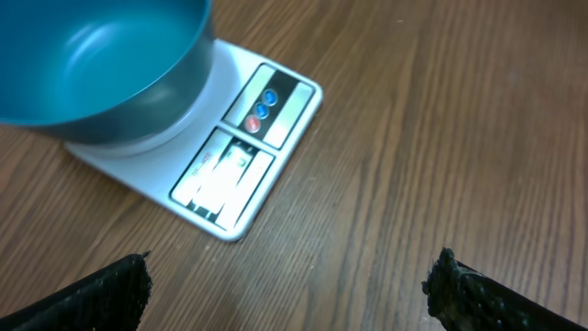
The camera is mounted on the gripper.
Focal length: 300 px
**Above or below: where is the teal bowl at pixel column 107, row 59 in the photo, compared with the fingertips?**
above

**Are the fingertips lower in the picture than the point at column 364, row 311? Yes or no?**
no

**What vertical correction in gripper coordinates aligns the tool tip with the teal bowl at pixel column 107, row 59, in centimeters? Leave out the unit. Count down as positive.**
-4.3

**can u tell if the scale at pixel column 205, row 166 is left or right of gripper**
left

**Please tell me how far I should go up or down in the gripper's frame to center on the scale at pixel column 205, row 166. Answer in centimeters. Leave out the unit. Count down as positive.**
2.9

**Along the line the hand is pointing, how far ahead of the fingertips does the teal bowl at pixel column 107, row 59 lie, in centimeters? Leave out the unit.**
19.7

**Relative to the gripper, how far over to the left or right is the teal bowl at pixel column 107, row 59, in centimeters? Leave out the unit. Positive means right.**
-16.1

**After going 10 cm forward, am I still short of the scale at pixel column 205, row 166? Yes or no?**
yes

